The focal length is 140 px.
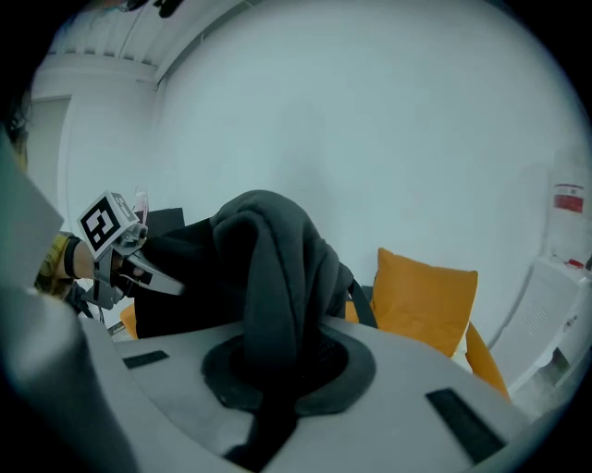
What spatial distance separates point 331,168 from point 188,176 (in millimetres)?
946

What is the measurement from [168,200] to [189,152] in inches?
20.74

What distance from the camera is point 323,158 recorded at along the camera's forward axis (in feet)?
1.48

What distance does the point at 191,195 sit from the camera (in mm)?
797

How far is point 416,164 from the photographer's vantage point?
33.1 cm

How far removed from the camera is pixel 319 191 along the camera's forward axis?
48.9 centimetres

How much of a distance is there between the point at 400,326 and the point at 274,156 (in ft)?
2.41

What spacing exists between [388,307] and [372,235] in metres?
0.24

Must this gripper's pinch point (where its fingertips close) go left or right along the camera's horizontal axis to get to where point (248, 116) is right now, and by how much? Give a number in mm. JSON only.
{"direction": "left", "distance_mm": 218}

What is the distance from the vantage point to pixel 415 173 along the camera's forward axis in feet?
1.11

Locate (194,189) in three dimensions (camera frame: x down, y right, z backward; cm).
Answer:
(-34.2, -66.8, -77.1)

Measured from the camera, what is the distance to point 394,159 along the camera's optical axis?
1.172 feet

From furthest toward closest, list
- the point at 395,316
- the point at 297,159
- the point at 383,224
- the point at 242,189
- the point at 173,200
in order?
the point at 173,200, the point at 242,189, the point at 297,159, the point at 383,224, the point at 395,316

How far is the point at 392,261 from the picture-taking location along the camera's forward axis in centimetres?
38.0

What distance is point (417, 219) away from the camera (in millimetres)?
374

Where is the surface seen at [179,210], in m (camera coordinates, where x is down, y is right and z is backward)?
(-0.246, -0.904, -0.889)

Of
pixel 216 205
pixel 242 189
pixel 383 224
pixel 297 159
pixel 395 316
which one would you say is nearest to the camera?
pixel 395 316

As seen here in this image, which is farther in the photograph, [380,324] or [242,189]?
[242,189]

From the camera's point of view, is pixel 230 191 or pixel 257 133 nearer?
pixel 257 133

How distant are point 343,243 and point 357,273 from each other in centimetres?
13.3

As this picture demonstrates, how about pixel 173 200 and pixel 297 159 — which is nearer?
pixel 297 159

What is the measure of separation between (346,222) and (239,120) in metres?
0.70

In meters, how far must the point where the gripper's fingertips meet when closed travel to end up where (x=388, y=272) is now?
0.40

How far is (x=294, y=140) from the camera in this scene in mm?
470

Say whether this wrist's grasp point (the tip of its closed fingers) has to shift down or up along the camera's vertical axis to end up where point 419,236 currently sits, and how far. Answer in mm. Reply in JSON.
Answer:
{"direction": "up", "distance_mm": 69}

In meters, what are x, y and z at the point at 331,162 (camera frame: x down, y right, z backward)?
(-0.280, 0.124, -0.443)

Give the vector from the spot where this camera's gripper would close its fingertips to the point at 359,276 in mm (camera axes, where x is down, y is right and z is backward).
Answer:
(83, 252, -401)
